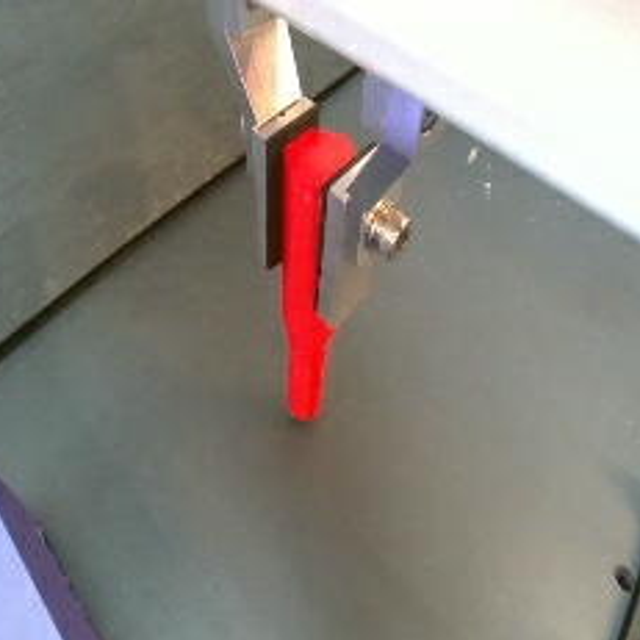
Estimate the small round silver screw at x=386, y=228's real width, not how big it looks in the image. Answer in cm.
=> About 1.4 cm.
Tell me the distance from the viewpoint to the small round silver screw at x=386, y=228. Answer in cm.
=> Somewhere near 11.8 cm.
